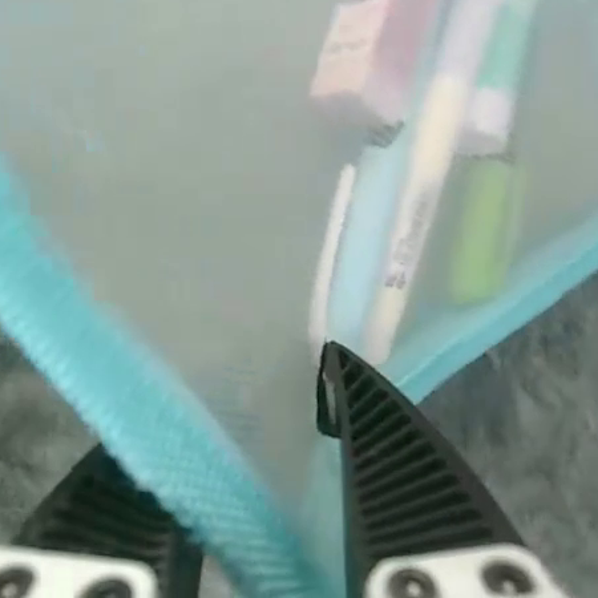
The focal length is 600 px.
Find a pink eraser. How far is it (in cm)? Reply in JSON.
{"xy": [376, 39], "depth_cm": 17.0}
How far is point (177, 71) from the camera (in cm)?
15.9
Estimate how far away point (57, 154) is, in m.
0.151
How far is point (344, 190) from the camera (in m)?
0.166
